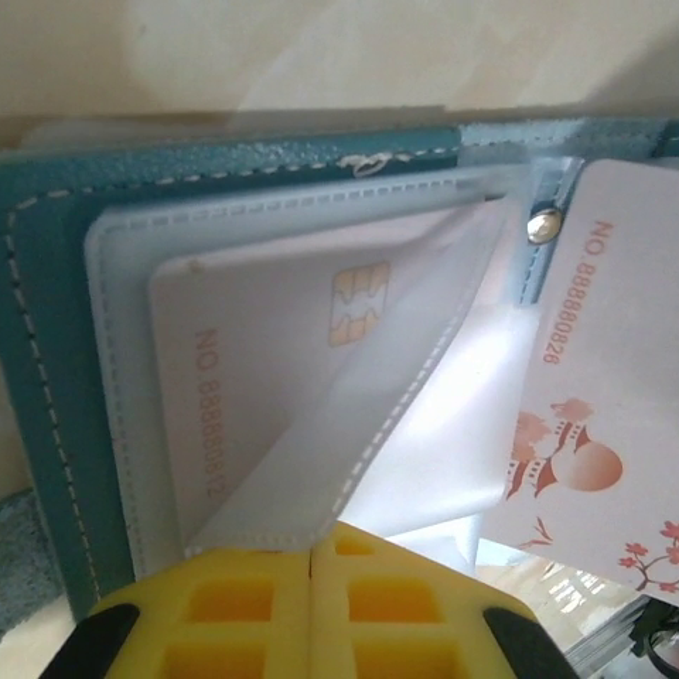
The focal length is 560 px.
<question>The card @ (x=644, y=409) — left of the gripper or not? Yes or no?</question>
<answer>No</answer>
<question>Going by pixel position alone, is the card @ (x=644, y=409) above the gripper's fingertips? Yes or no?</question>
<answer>Yes.</answer>
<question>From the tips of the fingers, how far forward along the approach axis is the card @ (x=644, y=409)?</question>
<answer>13 mm.</answer>
